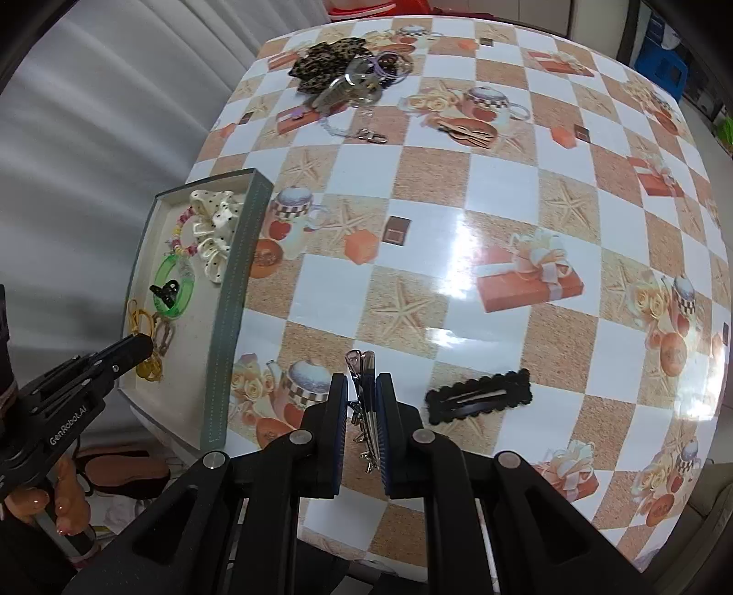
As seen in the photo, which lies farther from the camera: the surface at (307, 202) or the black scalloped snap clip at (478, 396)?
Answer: surface at (307, 202)
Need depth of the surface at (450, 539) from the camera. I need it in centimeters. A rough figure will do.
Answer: 4
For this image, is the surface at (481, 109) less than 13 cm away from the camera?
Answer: No
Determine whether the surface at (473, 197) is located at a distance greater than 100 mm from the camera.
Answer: Yes
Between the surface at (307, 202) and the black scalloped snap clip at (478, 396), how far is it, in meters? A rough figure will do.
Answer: 0.23
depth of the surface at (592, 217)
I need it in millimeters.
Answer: 179
